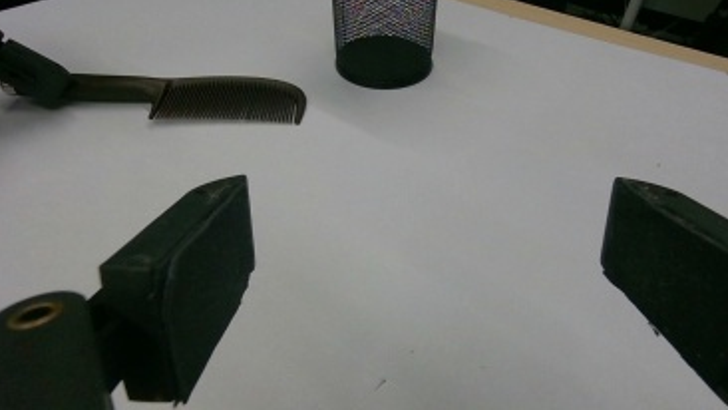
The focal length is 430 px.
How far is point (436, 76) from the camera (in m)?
0.359
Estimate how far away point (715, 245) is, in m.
0.067
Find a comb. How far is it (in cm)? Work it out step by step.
Position in the image: (251, 98)
Endpoints: (64, 92), (305, 101)
Size in pixels = √((305 − 64)² + (101 − 92)²) = 241 px
Actual size ≈ 17.5 cm
Distance = focal length × actual size ÷ size in pixels = 430 × 17.5 ÷ 241 = 31.2 cm
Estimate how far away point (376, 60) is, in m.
0.329
